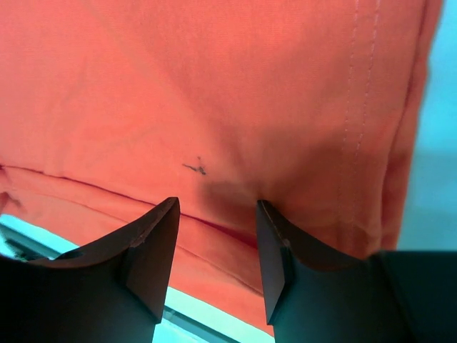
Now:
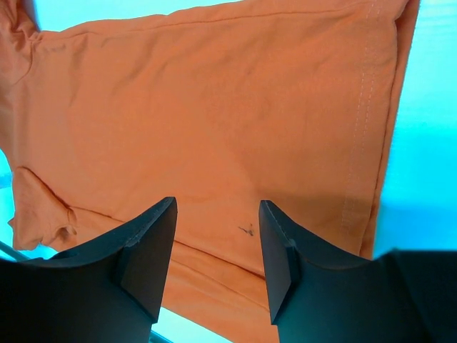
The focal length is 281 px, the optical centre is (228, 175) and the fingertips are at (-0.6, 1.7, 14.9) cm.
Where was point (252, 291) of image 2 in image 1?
[216, 253]
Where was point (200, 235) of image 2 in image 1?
[138, 181]
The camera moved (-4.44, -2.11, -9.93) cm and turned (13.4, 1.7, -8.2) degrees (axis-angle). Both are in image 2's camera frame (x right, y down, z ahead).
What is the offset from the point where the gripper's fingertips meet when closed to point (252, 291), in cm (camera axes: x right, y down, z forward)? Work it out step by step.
Same point in image 1: (216, 253)
Lens distortion: small
With the camera's turn undone = (216, 253) rotated by (-13.4, -1.7, 8.2) degrees = (189, 327)
Parallax in x = 189 - 252 = -63 px
Pixels from centre = 189 - 228 = -39 px
Depth = (focal length · move right - pixels from centre · move ahead) / parallax = (281 · (-4.44) - (-39) · (-9.93)) / (-63) = (-1247.64 - 387.27) / (-63) = -1634.91 / (-63) = 26.0 cm
Right of the camera = (x - centre x) · depth / focal length = (252 - 228) · 26.0 / 281 = 2.2 cm
Down from the camera = (y - centre y) · depth / focal length = (291 - 175) · 26.0 / 281 = 10.7 cm
Offset = (right, down, depth) - fingertips = (2.2, 10.7, 26.0) - (-0.6, 1.7, 14.9) = (2.8, 9.0, 11.1) cm
Between the fingers? no
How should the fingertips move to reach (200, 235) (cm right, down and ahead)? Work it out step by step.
Same point in image 1: (138, 181)
Lens distortion: small
With the camera's turn undone = (138, 181) rotated by (-13.4, -1.7, 8.2) degrees = (121, 234)
Parallax in x = 121 - 200 = -79 px
Pixels from centre = 121 - 228 = -107 px
Depth = (focal length · move right - pixels from centre · move ahead) / parallax = (281 · (-4.44) - (-107) · (-9.93)) / (-79) = (-1247.64 - 1062.51) / (-79) = -2310.15 / (-79) = 29.2 cm
Right of the camera = (x - centre x) · depth / focal length = (200 - 228) · 29.2 / 281 = -2.9 cm
Down from the camera = (y - centre y) · depth / focal length = (235 - 175) · 29.2 / 281 = 6.2 cm
Offset = (right, down, depth) - fingertips = (-2.9, 6.2, 29.2) - (-0.6, 1.7, 14.9) = (-2.3, 4.5, 14.3) cm
Between the fingers? no
